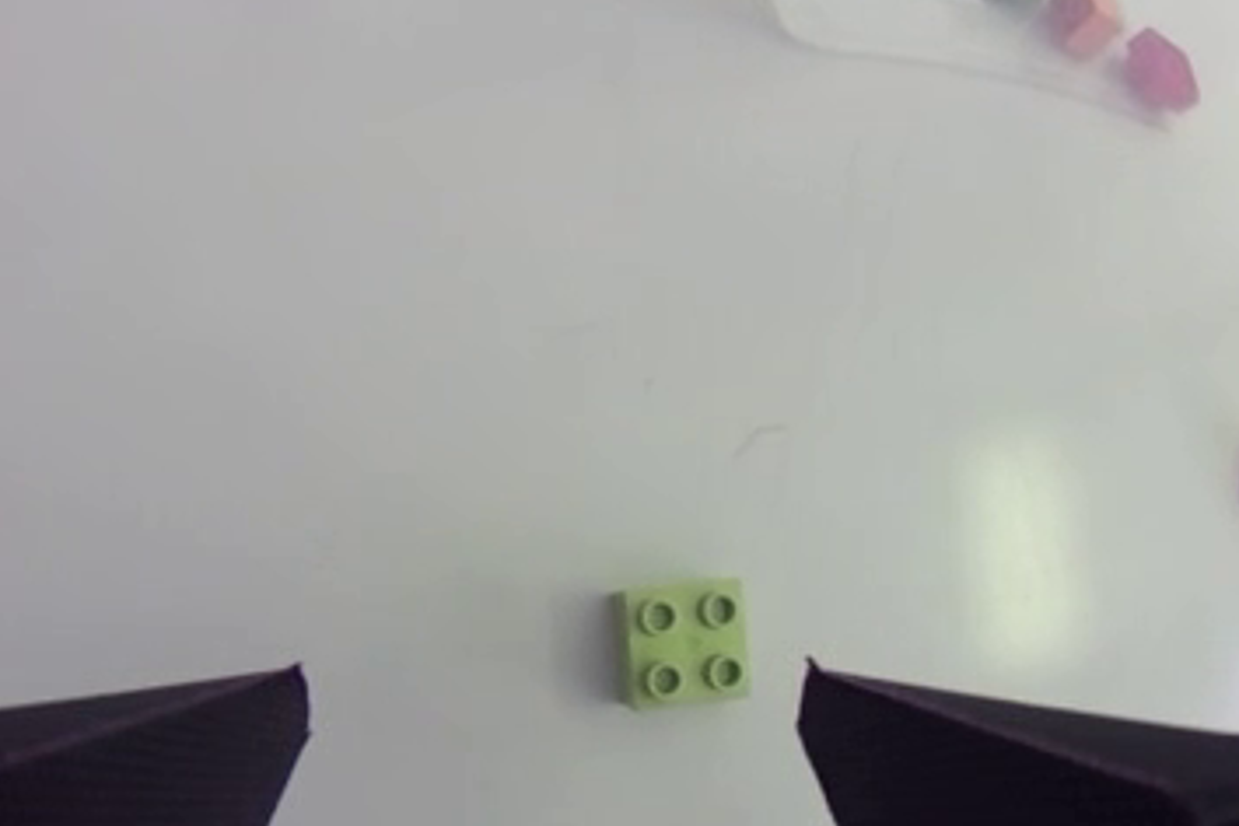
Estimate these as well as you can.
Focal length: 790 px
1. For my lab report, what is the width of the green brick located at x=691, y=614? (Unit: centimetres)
About 3.1 cm
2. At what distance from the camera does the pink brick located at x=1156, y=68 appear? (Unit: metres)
About 0.253 m
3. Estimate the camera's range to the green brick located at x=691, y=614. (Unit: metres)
About 0.198 m
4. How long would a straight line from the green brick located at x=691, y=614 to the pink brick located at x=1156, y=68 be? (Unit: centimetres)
About 34.2 cm
